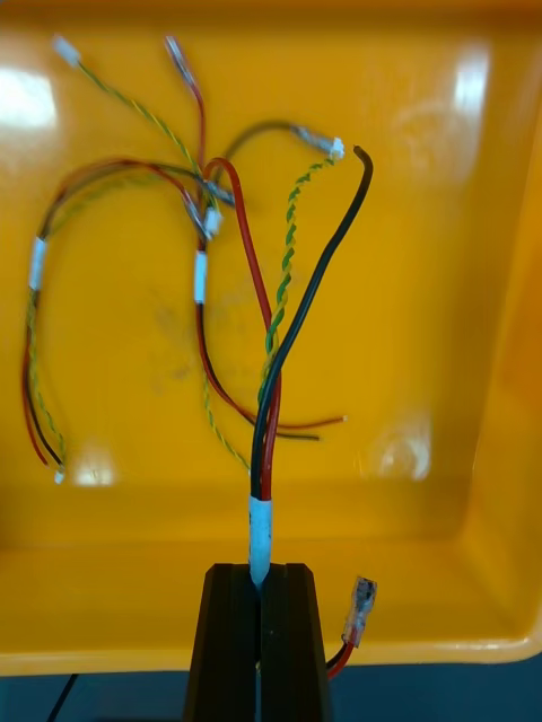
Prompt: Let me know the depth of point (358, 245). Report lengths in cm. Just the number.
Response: 21.0

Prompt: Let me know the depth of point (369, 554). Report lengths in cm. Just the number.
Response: 26.3

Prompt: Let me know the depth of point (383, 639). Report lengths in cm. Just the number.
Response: 21.8

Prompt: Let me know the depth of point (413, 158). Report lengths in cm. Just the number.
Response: 19.8

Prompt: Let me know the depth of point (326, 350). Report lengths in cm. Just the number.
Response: 22.8

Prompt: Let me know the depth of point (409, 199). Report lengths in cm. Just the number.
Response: 20.4

